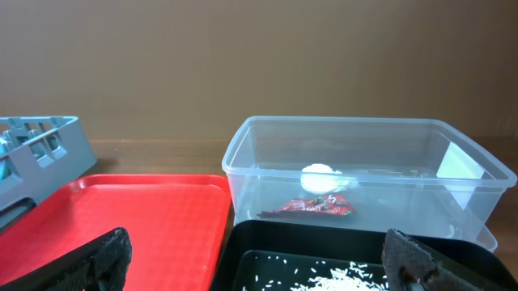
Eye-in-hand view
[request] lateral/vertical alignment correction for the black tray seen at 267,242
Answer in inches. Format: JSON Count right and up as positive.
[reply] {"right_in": 0.5, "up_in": -6.5}
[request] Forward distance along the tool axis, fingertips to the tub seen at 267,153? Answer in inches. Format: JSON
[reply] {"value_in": 14.0}
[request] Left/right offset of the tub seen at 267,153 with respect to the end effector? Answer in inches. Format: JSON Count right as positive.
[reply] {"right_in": 0.7}
